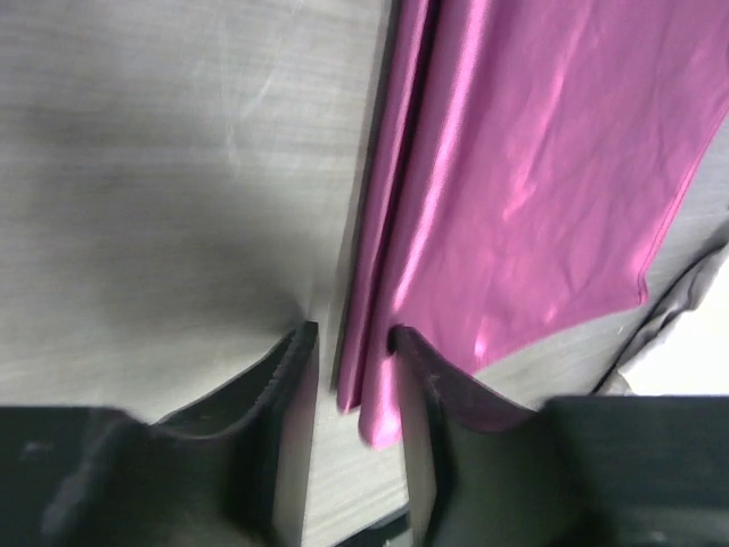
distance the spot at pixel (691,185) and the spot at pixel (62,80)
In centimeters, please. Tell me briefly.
36.0 cm
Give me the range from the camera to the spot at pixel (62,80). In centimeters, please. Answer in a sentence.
I'd say 8.0 cm.
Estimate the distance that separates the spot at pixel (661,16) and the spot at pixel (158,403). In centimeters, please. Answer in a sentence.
It's about 23.5 cm.
